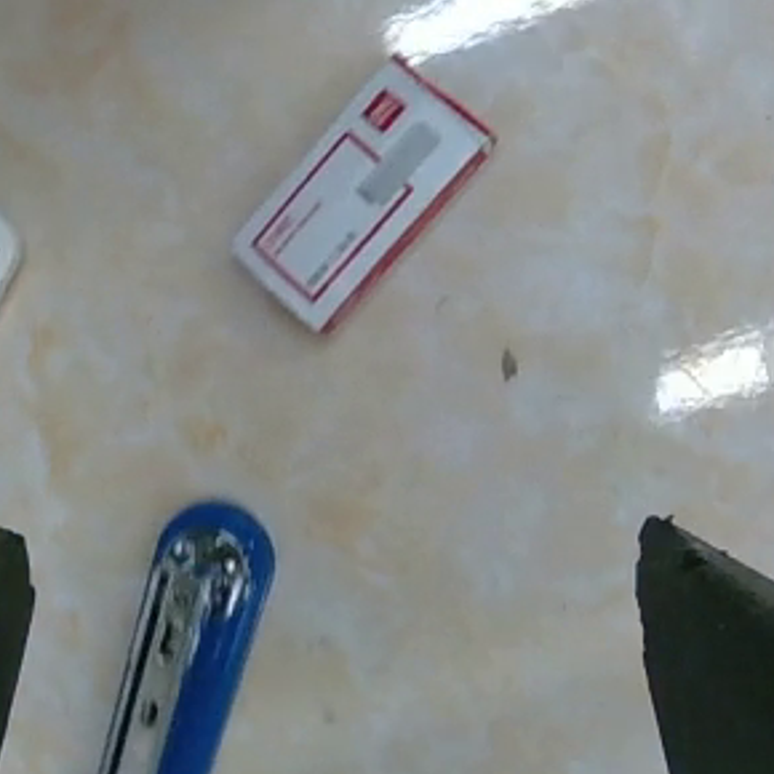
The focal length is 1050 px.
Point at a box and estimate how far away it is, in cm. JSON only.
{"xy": [404, 145], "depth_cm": 28.7}
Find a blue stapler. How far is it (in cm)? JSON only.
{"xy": [209, 580], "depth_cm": 30.4}
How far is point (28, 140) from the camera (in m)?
0.328
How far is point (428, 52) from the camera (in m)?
0.301
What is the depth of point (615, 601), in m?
0.303
